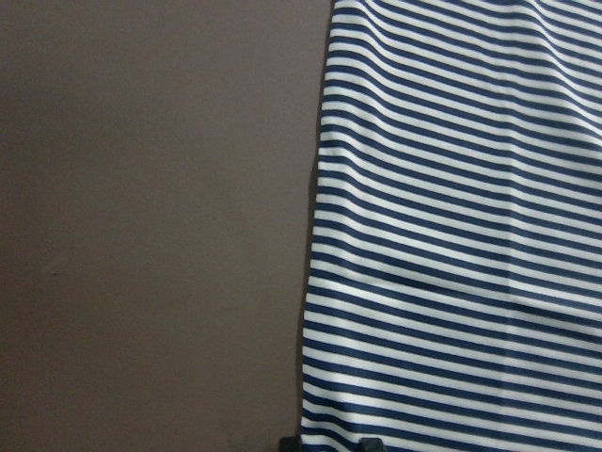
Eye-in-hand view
What's the z-distance of the surface at (291, 239) from the camera? Measure in cm. A rough figure will do.
roughly 17 centimeters
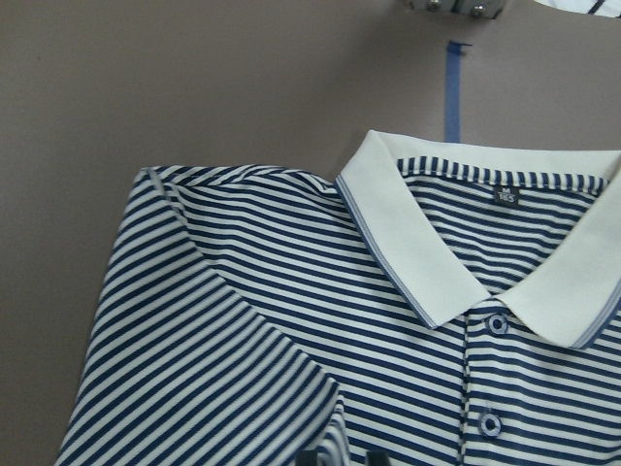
What's the z-distance of the surface at (183, 200) from the camera? Measure in cm. A rough figure will do.
roughly 25 centimeters
